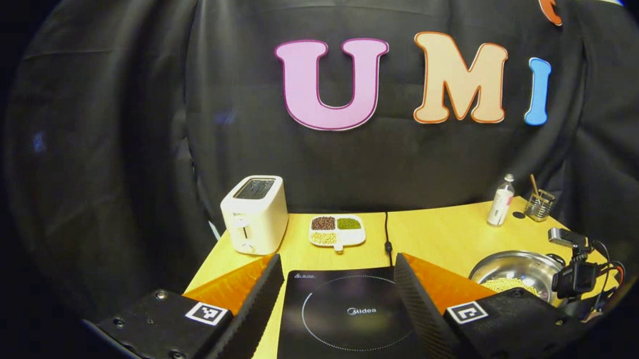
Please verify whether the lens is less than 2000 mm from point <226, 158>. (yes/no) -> Yes
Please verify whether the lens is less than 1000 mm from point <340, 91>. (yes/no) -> Yes
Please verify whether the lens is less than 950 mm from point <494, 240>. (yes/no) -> Yes
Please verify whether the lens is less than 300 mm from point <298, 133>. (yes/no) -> No
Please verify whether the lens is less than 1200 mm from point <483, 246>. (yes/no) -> Yes
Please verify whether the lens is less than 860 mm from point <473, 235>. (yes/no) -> Yes
